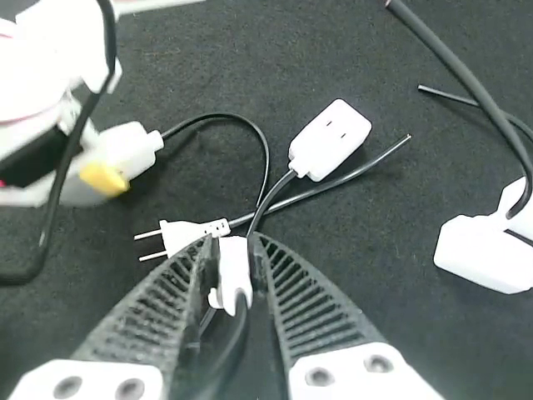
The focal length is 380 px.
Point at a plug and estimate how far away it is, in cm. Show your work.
Location: (339, 129)
Edges: (295, 171), (357, 112)
Size in pixels = sqrt((357 - 295)**2 + (171 - 112)**2) = 86 px
Actual size ~ 5.5 cm
Depth = focal length * actual size / size in pixels = 380 * 5.5 / 86 = 24.3 cm
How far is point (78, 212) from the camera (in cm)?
22.1
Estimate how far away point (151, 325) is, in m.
0.091
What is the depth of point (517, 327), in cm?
21.6
